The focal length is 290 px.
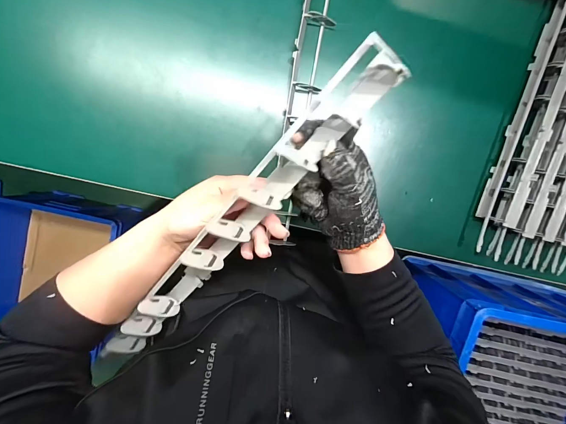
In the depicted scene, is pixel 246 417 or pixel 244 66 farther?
pixel 244 66

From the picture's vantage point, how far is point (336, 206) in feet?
0.862

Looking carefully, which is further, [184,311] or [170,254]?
[184,311]

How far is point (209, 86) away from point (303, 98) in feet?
0.457

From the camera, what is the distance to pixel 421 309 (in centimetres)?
33.5

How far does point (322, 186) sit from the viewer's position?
10.77 inches

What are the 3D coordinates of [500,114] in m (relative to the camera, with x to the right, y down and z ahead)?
(0.346, -0.156, 0.457)

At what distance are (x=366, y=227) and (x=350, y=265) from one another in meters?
0.062

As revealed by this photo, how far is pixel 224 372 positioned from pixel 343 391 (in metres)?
0.089

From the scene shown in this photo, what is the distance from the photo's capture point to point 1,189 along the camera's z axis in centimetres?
120.6

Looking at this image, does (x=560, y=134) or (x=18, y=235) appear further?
(x=18, y=235)

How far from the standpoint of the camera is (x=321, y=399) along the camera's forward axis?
21.3 cm

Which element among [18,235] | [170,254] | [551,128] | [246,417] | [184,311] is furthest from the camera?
[18,235]

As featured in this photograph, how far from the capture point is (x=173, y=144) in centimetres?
43.8

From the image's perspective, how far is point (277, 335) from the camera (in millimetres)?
247

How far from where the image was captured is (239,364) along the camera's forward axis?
0.742 ft

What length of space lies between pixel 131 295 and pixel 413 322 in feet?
1.019

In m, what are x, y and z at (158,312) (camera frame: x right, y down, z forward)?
(-0.135, 0.109, 0.322)

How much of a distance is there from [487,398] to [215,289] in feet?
2.600

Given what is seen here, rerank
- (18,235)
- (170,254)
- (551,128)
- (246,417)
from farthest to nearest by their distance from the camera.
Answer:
(18,235)
(551,128)
(170,254)
(246,417)

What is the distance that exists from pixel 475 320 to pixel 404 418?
348 millimetres

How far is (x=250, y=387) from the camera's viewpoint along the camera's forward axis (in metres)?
0.214

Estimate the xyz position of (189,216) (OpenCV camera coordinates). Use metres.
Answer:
(-0.084, 0.004, 0.266)
